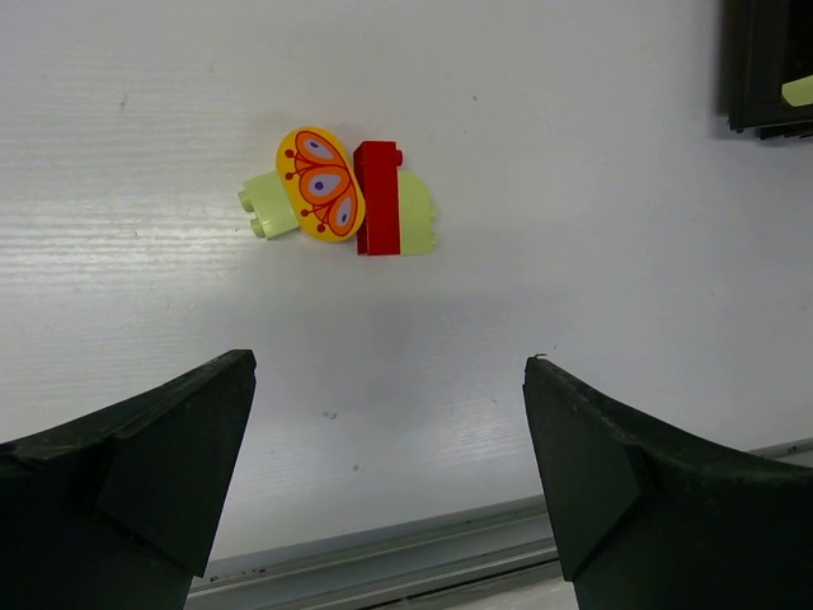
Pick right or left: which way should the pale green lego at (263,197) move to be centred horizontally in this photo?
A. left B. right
B
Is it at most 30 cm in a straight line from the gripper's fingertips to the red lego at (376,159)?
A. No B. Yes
B
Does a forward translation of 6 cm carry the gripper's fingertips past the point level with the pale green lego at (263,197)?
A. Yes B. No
B
